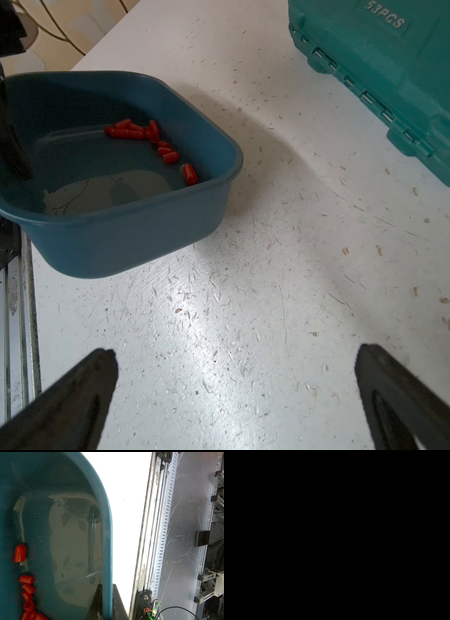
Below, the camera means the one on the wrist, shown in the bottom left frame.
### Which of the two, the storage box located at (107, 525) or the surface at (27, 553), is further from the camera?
The surface at (27, 553)

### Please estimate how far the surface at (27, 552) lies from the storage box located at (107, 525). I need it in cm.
17.0 cm

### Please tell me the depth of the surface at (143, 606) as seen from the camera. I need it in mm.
310 mm

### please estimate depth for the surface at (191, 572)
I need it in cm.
50.2 cm

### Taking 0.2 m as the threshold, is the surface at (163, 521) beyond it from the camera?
Yes

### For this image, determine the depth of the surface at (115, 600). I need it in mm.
71 mm

